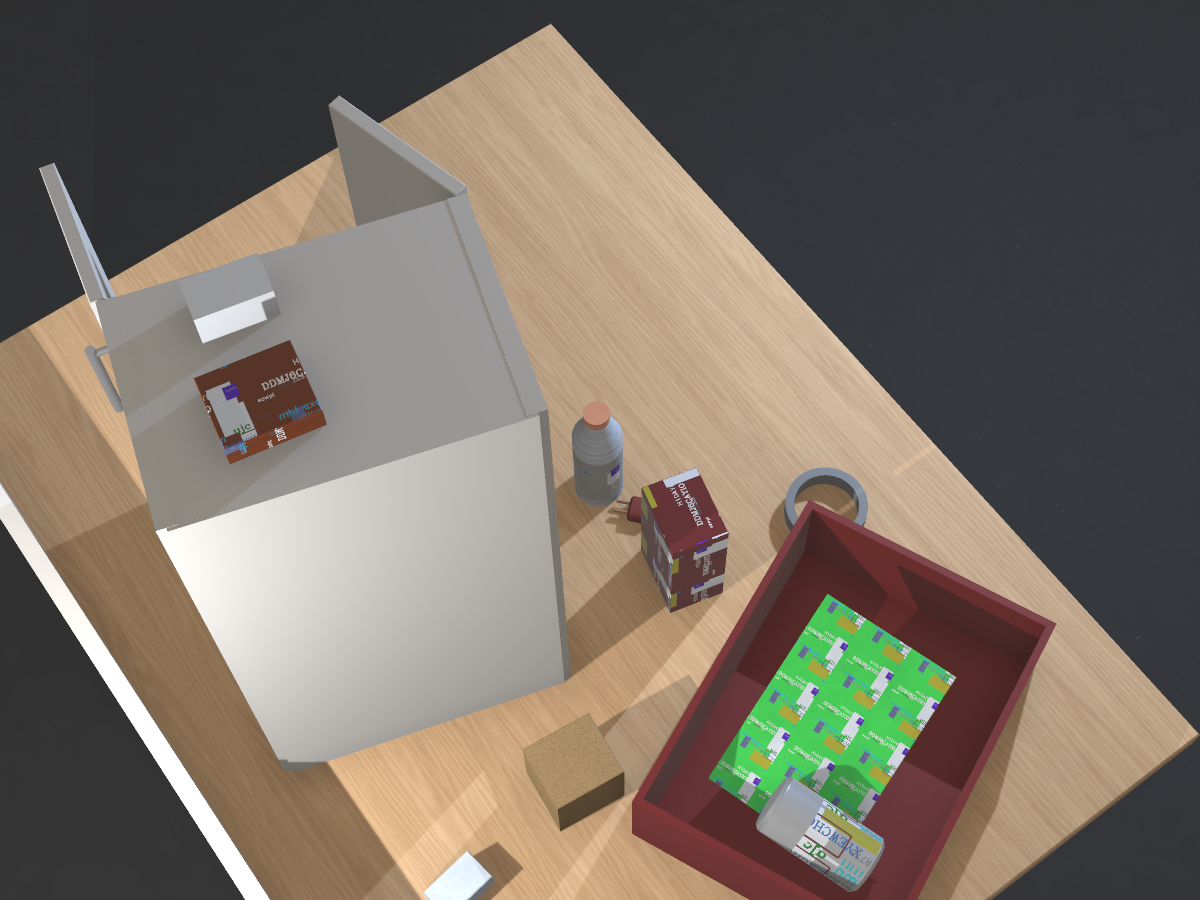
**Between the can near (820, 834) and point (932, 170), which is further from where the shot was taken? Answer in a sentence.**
Point (932, 170) is further.

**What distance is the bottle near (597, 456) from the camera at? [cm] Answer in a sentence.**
I'd say 215 centimetres.

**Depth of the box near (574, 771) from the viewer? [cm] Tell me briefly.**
Estimated at 203 centimetres.

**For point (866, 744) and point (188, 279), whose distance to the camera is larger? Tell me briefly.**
Looks like point (866, 744).

